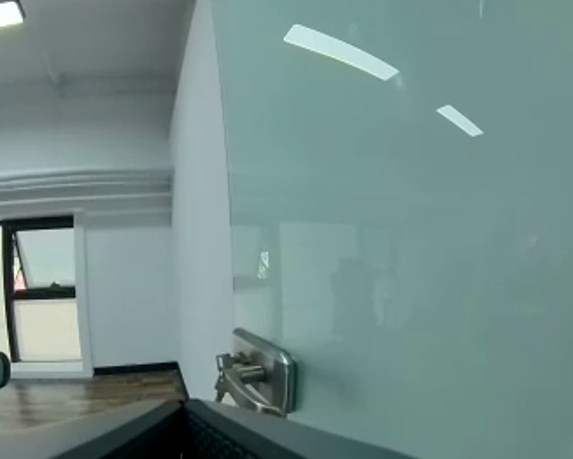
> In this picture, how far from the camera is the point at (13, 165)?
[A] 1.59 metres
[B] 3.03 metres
A
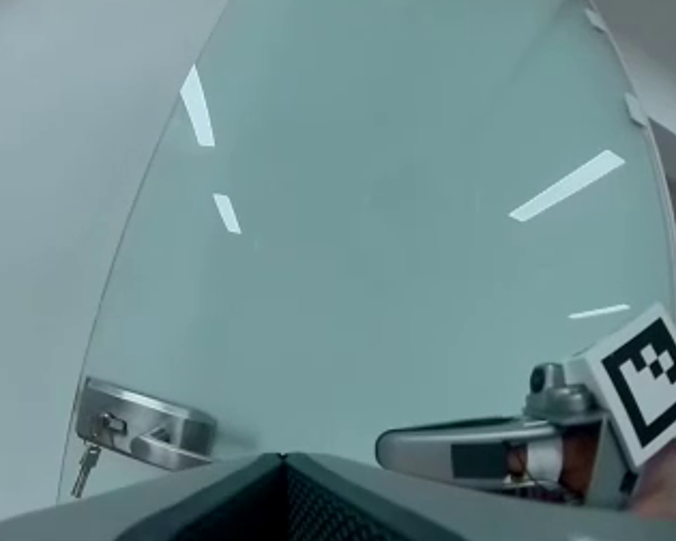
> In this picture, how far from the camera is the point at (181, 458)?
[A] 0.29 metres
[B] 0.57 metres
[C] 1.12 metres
A
